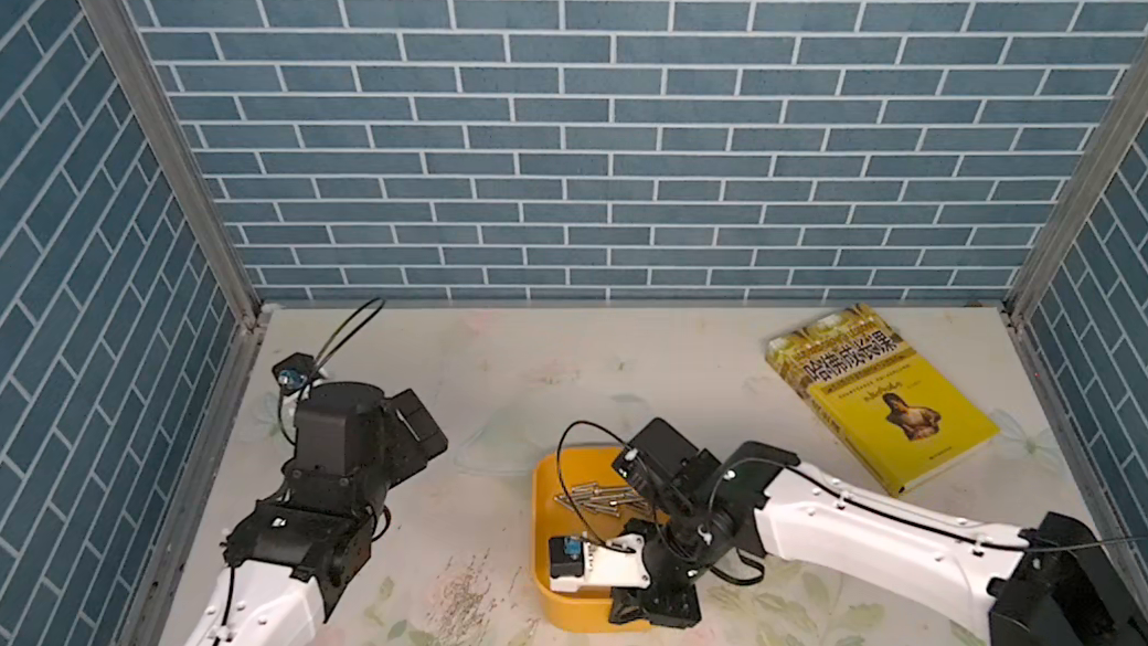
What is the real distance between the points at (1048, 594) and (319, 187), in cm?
97.9
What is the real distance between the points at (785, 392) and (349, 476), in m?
0.692
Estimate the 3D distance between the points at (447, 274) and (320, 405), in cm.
66.0
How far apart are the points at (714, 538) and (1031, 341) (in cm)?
87.5
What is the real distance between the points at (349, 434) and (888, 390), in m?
0.747
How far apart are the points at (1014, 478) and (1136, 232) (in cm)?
34.1
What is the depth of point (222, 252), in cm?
116.0
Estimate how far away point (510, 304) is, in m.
1.267
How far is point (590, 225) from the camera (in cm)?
115.9
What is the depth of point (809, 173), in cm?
110.0
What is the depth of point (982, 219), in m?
1.159
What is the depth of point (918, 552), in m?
0.527
